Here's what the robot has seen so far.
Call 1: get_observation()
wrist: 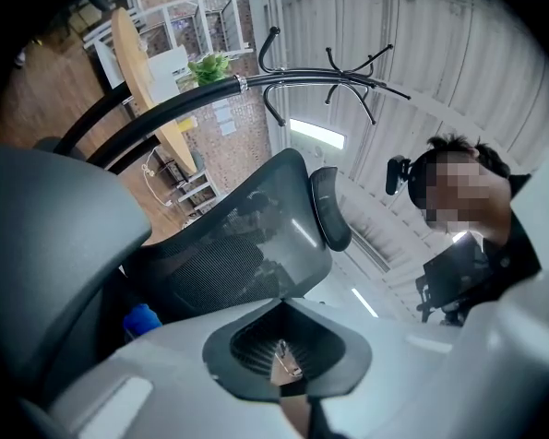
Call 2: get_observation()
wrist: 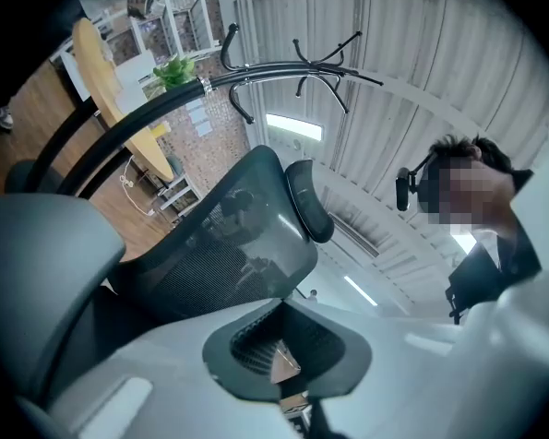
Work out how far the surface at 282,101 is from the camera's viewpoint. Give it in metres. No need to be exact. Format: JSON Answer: {"value_m": 2.0}
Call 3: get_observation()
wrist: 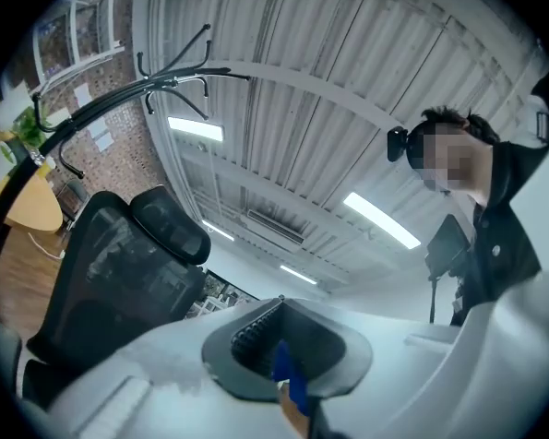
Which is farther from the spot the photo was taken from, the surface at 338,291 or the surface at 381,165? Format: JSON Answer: {"value": "surface at 338,291"}
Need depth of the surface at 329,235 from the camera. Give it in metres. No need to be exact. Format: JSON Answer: {"value_m": 2.7}
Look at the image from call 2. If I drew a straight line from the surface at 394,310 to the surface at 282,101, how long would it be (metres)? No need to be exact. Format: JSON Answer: {"value_m": 5.3}
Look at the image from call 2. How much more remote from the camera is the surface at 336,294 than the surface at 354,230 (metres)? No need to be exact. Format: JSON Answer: {"value_m": 0.9}
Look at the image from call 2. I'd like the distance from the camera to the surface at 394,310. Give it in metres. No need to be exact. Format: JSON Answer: {"value_m": 2.4}
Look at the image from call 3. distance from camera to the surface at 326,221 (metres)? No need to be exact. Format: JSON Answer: {"value_m": 2.3}
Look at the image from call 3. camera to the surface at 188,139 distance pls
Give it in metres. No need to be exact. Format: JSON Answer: {"value_m": 2.2}
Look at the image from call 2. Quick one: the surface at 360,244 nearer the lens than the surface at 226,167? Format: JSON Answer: {"value": true}
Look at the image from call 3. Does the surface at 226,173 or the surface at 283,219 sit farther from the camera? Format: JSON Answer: {"value": "surface at 283,219"}
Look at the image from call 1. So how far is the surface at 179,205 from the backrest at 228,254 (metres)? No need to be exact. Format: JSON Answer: {"value_m": 2.4}
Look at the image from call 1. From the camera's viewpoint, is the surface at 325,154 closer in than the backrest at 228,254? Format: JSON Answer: {"value": false}
